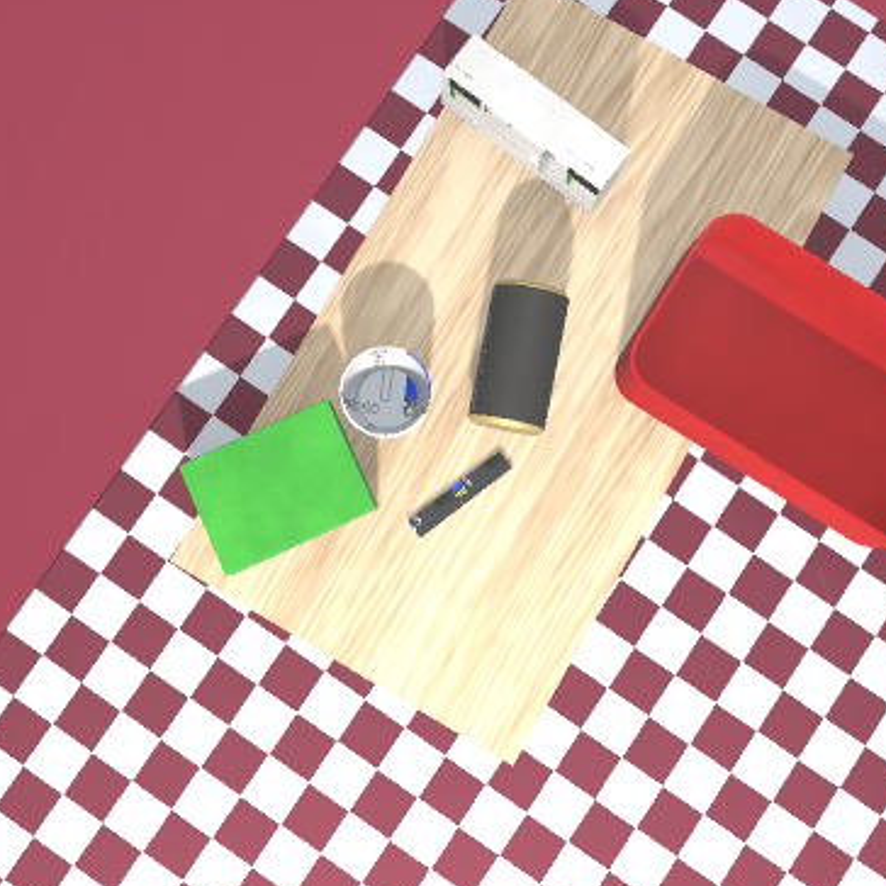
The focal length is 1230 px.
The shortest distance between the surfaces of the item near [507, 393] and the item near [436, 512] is 1.7 centimetres.
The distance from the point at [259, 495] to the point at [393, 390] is 14.9 centimetres.
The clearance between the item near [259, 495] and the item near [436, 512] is 2.6 centimetres.
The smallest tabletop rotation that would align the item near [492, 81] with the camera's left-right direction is 38°.
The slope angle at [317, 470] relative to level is 0°.
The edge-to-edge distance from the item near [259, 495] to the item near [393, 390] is 0.9 centimetres.
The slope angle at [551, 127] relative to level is 0°.
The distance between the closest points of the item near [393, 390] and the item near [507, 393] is 3.3 centimetres.
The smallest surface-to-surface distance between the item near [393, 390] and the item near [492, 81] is 20.0 centimetres.
